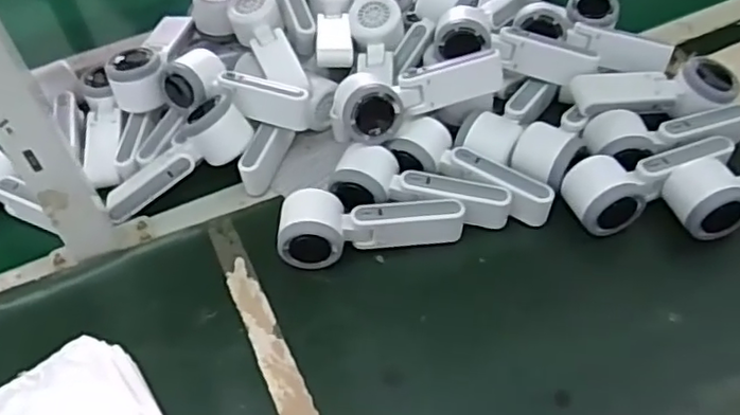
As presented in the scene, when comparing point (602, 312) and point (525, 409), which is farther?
point (602, 312)

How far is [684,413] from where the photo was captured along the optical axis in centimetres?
51.8

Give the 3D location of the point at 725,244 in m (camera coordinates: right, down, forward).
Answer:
(0.317, 0.032, 0.603)

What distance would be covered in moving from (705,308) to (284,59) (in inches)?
18.36

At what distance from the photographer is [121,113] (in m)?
0.731

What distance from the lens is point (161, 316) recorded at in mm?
581

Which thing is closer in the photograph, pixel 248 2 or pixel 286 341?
pixel 286 341

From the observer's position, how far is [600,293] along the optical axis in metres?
0.592

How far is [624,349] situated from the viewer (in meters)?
0.553

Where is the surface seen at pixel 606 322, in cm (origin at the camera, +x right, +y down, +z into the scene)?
(20.1, 9.8, 57.5)

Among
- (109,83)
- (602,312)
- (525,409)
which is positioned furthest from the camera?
(109,83)

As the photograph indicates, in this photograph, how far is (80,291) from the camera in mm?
599

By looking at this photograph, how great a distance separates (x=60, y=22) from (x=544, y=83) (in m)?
0.817

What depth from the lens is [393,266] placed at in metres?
0.607

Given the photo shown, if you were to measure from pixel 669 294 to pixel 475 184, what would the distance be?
0.190 metres

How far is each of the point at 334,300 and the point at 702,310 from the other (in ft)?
1.020

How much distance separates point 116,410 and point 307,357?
153 mm

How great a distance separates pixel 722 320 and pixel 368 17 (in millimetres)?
444

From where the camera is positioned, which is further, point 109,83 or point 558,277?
point 109,83

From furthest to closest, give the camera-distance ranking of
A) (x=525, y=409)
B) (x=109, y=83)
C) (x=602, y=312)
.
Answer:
(x=109, y=83) → (x=602, y=312) → (x=525, y=409)

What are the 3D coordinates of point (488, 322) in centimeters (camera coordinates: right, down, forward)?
(10.1, 9.9, 57.7)

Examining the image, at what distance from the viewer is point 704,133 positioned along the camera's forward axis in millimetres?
639

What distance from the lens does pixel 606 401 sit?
521 millimetres
